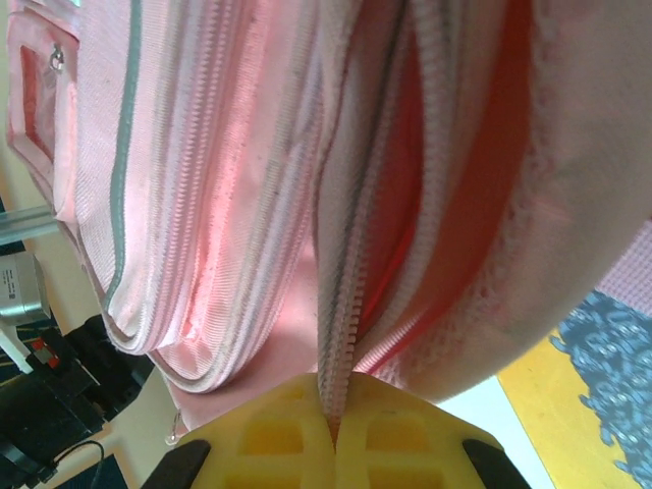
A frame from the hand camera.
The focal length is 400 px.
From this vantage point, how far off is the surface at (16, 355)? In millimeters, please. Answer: 254 millimeters
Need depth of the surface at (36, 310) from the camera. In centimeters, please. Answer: 26.4 centimeters
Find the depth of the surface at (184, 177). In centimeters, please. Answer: 12.5 centimeters
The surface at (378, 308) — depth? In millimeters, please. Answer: 90 millimeters
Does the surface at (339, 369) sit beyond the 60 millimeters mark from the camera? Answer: yes
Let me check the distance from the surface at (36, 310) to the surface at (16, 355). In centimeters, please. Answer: 2.9 centimeters
